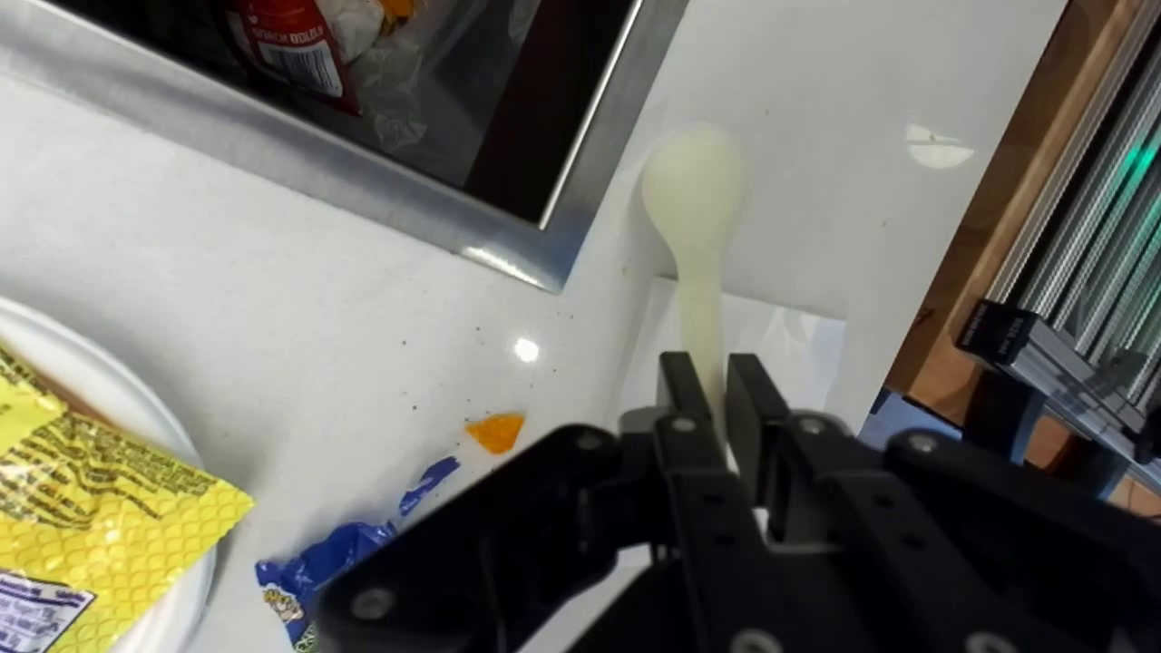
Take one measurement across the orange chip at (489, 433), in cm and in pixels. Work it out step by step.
Physical size ≈ 1.9 cm
Edge pixels: (467, 433), (519, 433)
Size in pixels = 519 - 467 = 52 px
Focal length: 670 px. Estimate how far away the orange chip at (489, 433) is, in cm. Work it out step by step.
Depth = focal length * physical size / size in pixels = 670 * 1.9 / 52 = 24.5 cm
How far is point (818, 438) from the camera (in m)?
0.124
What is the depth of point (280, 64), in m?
0.415
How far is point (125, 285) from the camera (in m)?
0.167
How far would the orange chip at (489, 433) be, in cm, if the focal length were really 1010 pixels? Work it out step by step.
Depth = focal length * physical size / size in pixels = 1010 * 1.9 / 52 = 36.9 cm
